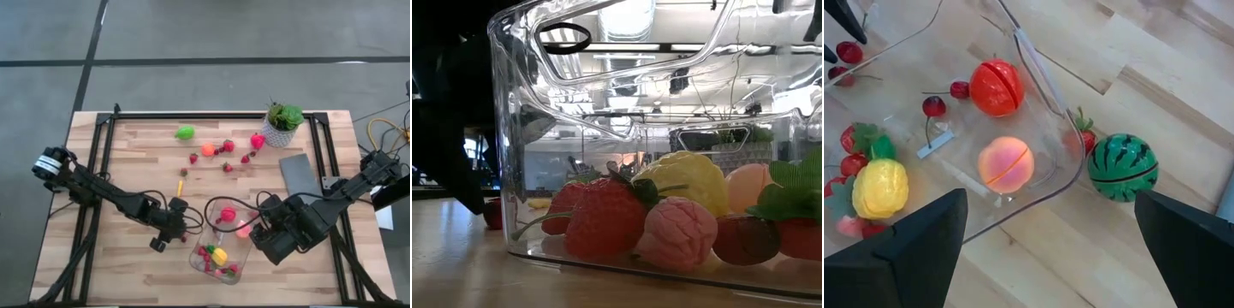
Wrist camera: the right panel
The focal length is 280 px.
the strawberry at pixel x=1079, y=136 side-to-side offset from the gripper axis: Right 3.8 cm
remaining stroke from the jaw tips to the strawberry at pixel x=1079, y=136: 18.7 cm
